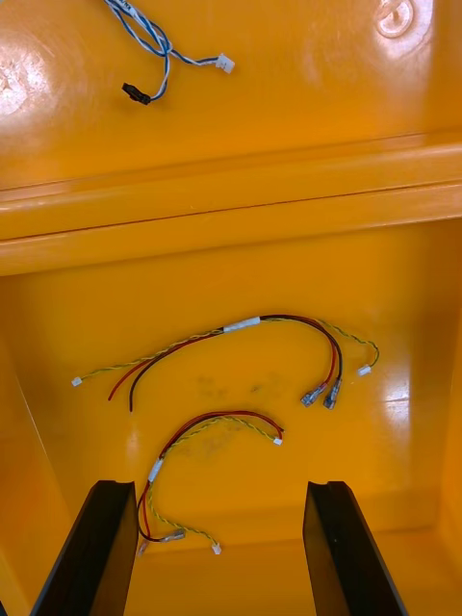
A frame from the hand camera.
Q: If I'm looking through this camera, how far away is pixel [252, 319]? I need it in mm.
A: roughly 241 mm
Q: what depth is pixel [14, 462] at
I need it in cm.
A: roughly 25.1 cm
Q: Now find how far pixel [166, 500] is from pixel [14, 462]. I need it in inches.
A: roughly 4.6 in
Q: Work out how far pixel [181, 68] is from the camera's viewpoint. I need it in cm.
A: roughly 19.2 cm
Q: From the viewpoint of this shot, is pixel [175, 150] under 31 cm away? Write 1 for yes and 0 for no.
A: 1
